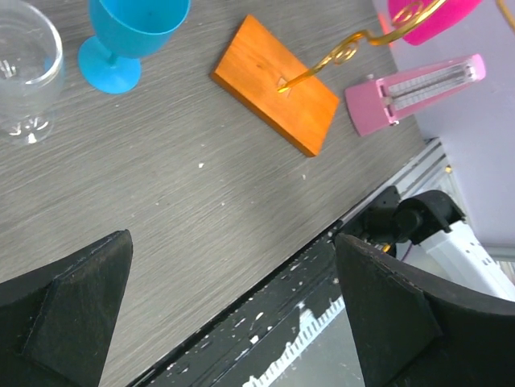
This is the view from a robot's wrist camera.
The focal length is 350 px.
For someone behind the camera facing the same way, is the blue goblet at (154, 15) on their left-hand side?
yes

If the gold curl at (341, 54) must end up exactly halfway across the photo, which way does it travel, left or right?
left

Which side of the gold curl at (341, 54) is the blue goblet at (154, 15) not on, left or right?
right

